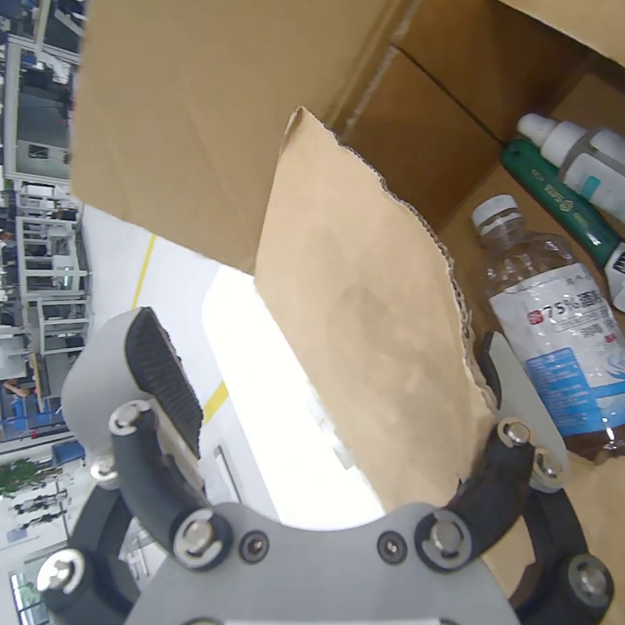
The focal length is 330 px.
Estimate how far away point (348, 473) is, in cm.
39.8
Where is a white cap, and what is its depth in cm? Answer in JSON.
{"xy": [497, 204], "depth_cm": 23.4}
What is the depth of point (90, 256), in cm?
409.4
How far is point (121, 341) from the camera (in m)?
0.09
